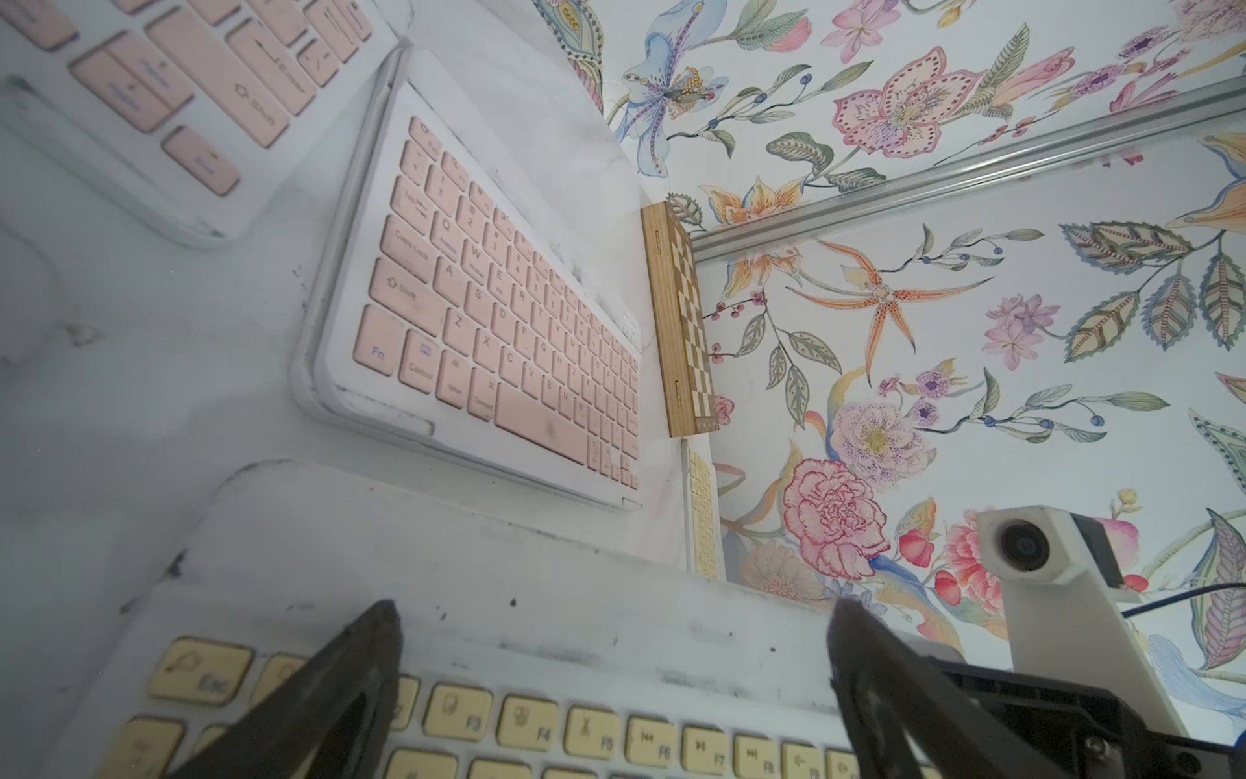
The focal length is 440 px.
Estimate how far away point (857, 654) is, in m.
0.084
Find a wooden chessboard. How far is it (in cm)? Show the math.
Location: (668, 245)
Edges: (662, 202), (694, 433)
Span in pixels = √((694 - 662)² + (433 - 202)²) = 233 px
Physical span ≈ 23.7 cm
Depth = focal length · physical span / span in pixels = 440 · 23.7 / 233 = 44.8 cm
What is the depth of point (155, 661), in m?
0.080
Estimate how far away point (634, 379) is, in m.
0.346
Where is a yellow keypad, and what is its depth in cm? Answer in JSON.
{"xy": [201, 669], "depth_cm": 8.1}
